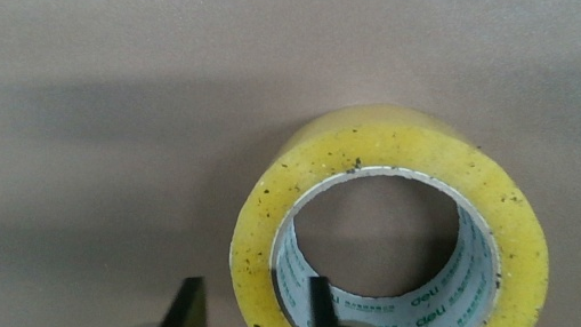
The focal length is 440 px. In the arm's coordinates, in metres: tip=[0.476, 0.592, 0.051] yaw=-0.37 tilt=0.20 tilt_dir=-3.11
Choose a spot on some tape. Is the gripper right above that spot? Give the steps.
Tape: pixel (392, 245)
Where the gripper would land: (258, 294)
Gap right in the image ≈ 0.051 m
Gap up in the image ≈ 0.003 m
Image right, in the arm's axes = (cos(yaw), sin(yaw)) = (cos(-0.37), sin(-0.37)) = (0.932, -0.362)
Image up, in the arm's axes = (-sin(yaw), cos(yaw)) = (0.362, 0.932)
Move = gap right × image right + gap up × image up = 0.051 × (0.932, -0.362) + 0.003 × (0.362, 0.932) = (0.049, -0.016) m
Target = tip + move = (0.476, 0.592) + (0.049, -0.016) = (0.525, 0.576) m
Length of the move = √(0.049² + (-0.016)²) = 0.052 m
Lined up (within 0.02 m)? 0.052 ≥ 0.02, so no
